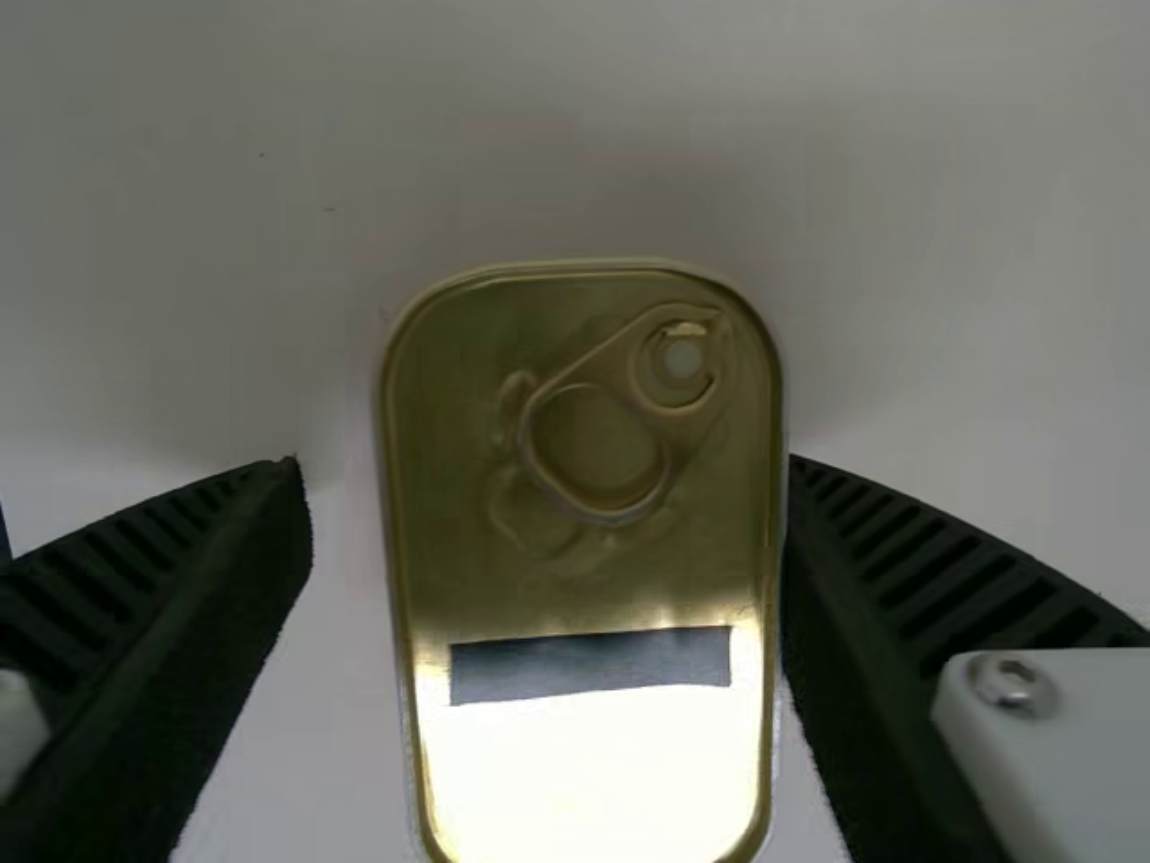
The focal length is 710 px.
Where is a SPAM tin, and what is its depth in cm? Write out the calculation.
Location: (583, 576)
Edge pixels: (389, 562), (778, 562)
Size in the image = 778 - 389 = 389 px
Real size ≈ 5.7 cm
Depth = focal length · real size / size in the image = 710 · 5.7 / 389 = 10.4 cm
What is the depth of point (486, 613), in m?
0.104
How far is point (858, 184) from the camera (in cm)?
14.0
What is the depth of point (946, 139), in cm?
13.9
